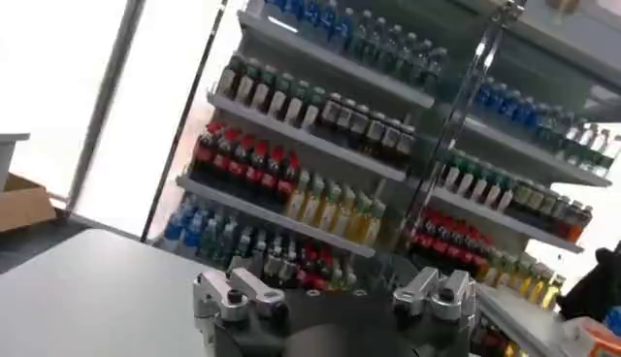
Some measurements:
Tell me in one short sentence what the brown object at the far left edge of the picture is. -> It looks like a cardboard box.
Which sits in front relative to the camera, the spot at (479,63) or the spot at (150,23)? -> The spot at (479,63).
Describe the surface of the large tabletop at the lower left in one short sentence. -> It is plain, pale and smooth-looking, with no visible pattern.
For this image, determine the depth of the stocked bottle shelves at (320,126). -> 1.37 m.
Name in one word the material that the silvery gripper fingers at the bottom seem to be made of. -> Metal
